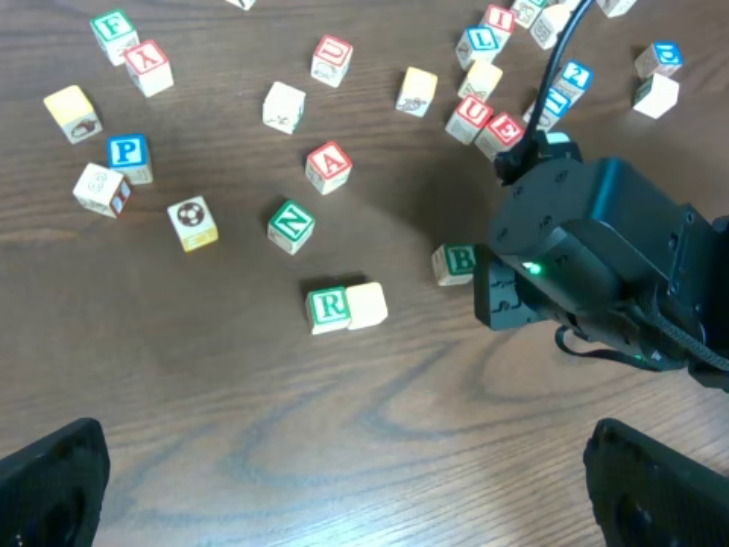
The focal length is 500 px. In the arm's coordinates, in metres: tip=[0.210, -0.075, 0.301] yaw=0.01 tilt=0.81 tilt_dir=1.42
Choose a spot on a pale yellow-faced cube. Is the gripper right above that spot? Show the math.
Pale yellow-faced cube: at (418, 91)
Going straight down, the gripper lands at: (271, 448)
Error right in the image ≈ 0.119 m
Error up in the image ≈ 0.323 m
Image right, in the arm's axes = (cos(yaw), sin(yaw)) = (cos(0.01), sin(0.01)) = (1.000, 0.010)
Image up, in the arm's axes = (-sin(yaw), cos(yaw)) = (-0.010, 1.000)
Move = error right · image right + error up · image up = 0.119 · (1.000, 0.010) + 0.323 · (-0.010, 1.000) = (0.116, 0.324) m
Target = tip + move = (0.210, -0.075) + (0.116, 0.324) = (0.326, 0.249) m
Length of the move = √(0.116² + 0.324²) = 0.344 m
Lined up (within 0.02 m)? 0.344 ≥ 0.02, so no
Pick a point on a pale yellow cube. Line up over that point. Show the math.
Pale yellow cube: at (363, 295)
Going straight down, the gripper lands at: (271, 448)
Error right in the image ≈ 0.066 m
Error up in the image ≈ 0.118 m
Image right, in the arm's axes = (cos(yaw), sin(yaw)) = (cos(0.01), sin(0.01)) = (1.000, 0.010)
Image up, in the arm's axes = (-sin(yaw), cos(yaw)) = (-0.010, 1.000)
Move = error right · image right + error up · image up = 0.066 · (1.000, 0.010) + 0.118 · (-0.010, 1.000) = (0.065, 0.119) m
Target = tip + move = (0.210, -0.075) + (0.065, 0.119) = (0.275, 0.044) m
Length of the move = √(0.065² + 0.119²) = 0.136 m
Lined up before the move (within 0.02 m)? 0.136 ≥ 0.02, so no
